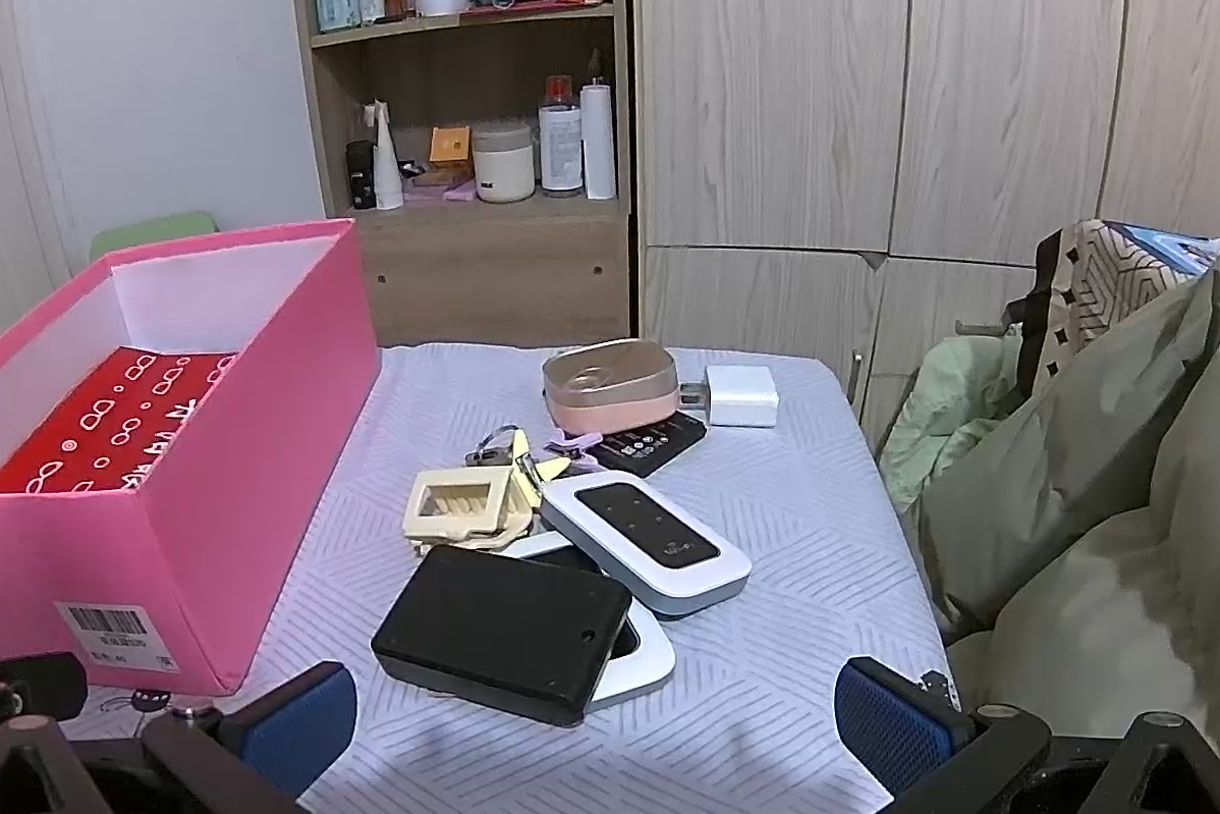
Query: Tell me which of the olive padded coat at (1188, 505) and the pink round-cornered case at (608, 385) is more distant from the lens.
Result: I think the pink round-cornered case.
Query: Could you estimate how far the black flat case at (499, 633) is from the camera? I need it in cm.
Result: Roughly 27.2 cm from the viewpoint.
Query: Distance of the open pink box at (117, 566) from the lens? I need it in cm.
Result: Roughly 22.6 cm from the viewpoint.
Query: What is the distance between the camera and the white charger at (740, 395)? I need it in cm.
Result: I'd say 42.3 cm.
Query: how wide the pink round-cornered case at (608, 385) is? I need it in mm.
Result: Probably around 73 mm.
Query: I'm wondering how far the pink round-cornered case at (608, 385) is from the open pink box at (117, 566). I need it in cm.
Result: roughly 26.2 cm
